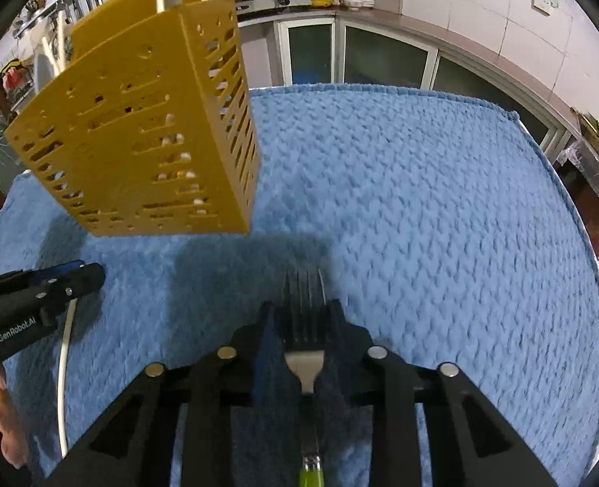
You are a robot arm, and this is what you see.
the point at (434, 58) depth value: 56 centimetres
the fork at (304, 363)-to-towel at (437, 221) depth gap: 5 centimetres
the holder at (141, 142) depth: 9 centimetres
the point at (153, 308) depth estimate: 13 centimetres
